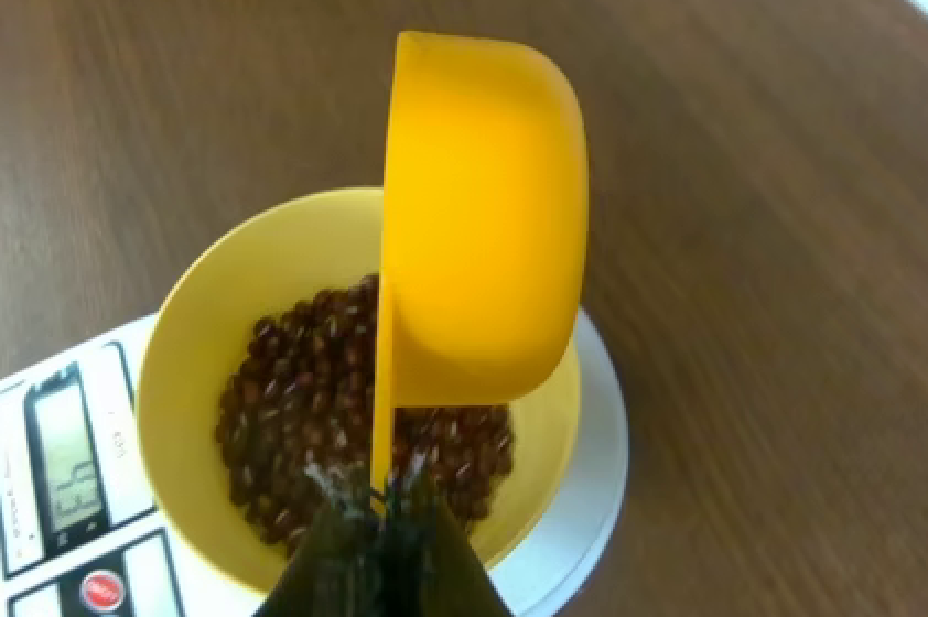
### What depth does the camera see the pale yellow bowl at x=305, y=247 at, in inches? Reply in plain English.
Its depth is about 9.1 in.

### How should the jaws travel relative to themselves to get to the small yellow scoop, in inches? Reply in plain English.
Move 0.5 in to the right, 1.6 in up and 1.0 in forward.

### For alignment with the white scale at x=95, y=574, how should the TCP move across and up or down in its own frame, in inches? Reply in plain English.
The alignment correction needed for the white scale at x=95, y=574 in the end effector's frame is 3.8 in to the left and 4.8 in down.

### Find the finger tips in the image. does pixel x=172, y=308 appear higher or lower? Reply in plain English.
In the image, pixel x=172, y=308 appears higher than the finger tips.

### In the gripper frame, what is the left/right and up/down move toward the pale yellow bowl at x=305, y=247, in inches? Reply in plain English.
The sideways and vertical offset from the gripper's axis to the pale yellow bowl at x=305, y=247 is 1.2 in to the left and 1.1 in down.

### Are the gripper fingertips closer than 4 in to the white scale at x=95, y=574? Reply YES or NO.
NO

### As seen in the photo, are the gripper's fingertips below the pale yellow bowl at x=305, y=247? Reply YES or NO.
YES.

